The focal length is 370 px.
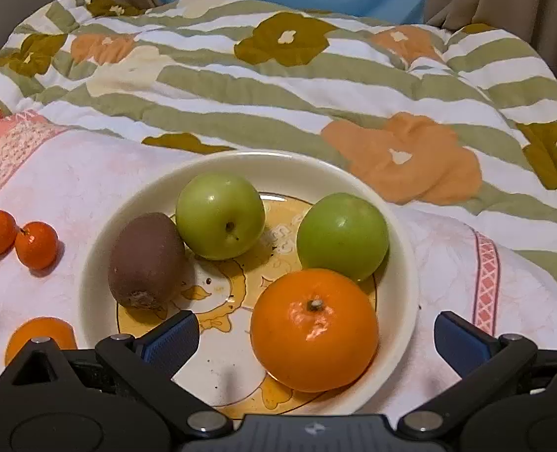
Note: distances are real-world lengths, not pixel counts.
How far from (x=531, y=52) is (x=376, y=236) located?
88.8cm

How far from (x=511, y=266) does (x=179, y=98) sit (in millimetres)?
708

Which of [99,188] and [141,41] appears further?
[141,41]

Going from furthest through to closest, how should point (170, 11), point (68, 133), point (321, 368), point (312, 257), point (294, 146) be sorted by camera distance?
1. point (170, 11)
2. point (294, 146)
3. point (68, 133)
4. point (312, 257)
5. point (321, 368)

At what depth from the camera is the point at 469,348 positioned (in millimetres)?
98

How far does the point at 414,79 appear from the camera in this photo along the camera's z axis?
2.199ft

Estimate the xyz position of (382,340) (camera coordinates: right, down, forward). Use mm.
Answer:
(52, 58, 175)

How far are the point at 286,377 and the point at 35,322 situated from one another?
5.49 inches

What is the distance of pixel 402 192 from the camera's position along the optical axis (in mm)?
525

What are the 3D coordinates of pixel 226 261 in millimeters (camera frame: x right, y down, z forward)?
(-33, 23, 233)

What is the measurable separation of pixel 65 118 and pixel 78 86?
132 millimetres

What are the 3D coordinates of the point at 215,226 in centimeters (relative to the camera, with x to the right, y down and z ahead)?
(-3.5, 0.0, 20.3)

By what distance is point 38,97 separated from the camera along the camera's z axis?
2.756ft

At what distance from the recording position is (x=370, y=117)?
0.64m

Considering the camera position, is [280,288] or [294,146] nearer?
[280,288]

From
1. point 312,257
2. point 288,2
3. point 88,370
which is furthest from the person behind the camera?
point 288,2

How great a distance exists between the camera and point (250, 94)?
2.325 feet

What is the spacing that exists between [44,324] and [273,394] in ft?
0.42

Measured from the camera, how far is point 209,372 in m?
0.19

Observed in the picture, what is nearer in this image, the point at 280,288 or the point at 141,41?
the point at 280,288

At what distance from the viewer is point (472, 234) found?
25.3 centimetres

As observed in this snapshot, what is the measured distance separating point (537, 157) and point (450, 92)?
0.702 feet

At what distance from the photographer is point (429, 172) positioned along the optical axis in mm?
534
